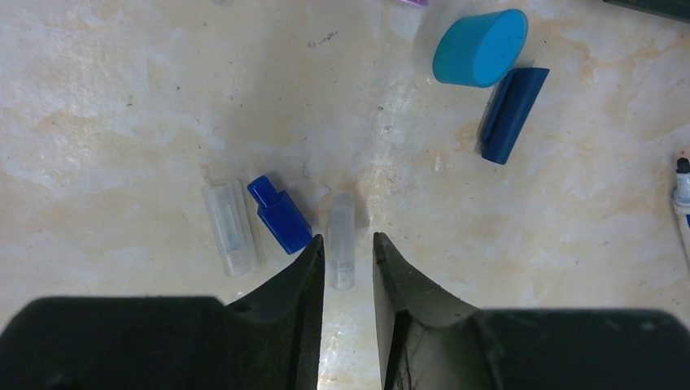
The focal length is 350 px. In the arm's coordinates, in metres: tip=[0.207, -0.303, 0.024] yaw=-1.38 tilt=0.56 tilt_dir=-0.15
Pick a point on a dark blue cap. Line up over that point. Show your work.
Dark blue cap: at (523, 81)
Going straight down, the gripper lands at: (345, 230)
Offset right in the picture: about 0.070 m
Offset up in the picture: about 0.065 m
Picture right, in the arm's axes = (cos(yaw), sin(yaw)) = (cos(-1.38), sin(-1.38)) = (0.190, -0.982)
Picture up, in the arm's axes = (-sin(yaw), cos(yaw)) = (0.982, 0.190)
Move = offset right * picture right + offset up * picture up = 0.070 * (0.190, -0.982) + 0.065 * (0.982, 0.190) = (0.077, -0.056) m
Target = tip + move = (0.207, -0.303) + (0.077, -0.056) = (0.284, -0.359) m
Distance to move = sqrt(0.077^2 + (-0.056)^2) = 0.095 m
Lined up before moving (within 0.02 m)? 0.095 >= 0.02, so no
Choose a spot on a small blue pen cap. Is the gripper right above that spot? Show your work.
Small blue pen cap: at (281, 217)
Going straight down, the gripper lands at: (345, 230)
Offset right in the picture: about -0.029 m
Offset up in the picture: about 0.013 m
Picture right, in the arm's axes = (cos(yaw), sin(yaw)) = (cos(-1.38), sin(-1.38)) = (0.190, -0.982)
Picture up, in the arm's axes = (-sin(yaw), cos(yaw)) = (0.982, 0.190)
Move = offset right * picture right + offset up * picture up = -0.029 * (0.190, -0.982) + 0.013 * (0.982, 0.190) = (0.007, 0.031) m
Target = tip + move = (0.207, -0.303) + (0.007, 0.031) = (0.214, -0.272) m
Distance to move = sqrt(0.007^2 + 0.031^2) = 0.032 m
Lined up (within 0.02 m)? 0.032 >= 0.02, so no
